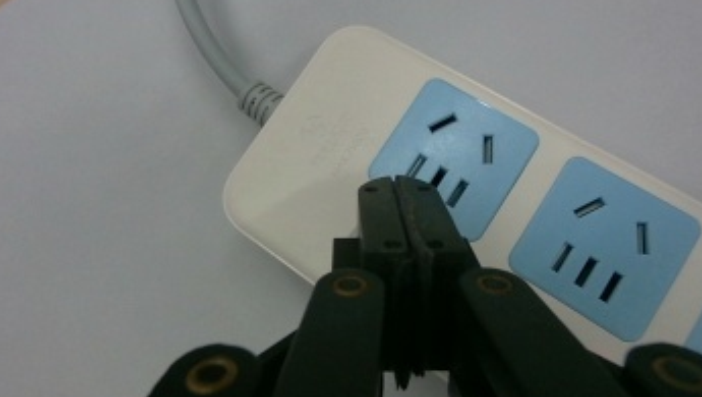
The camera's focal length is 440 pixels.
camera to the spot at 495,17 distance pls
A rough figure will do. Roughly 6 in.
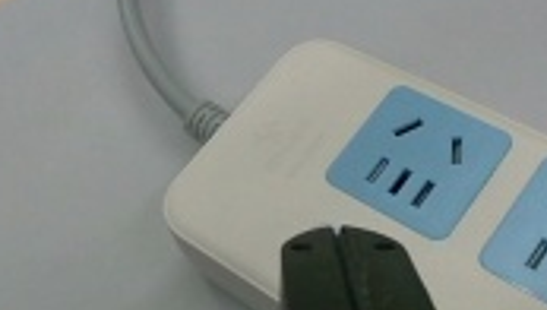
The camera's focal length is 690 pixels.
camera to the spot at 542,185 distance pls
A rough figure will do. Roughly 6 in.
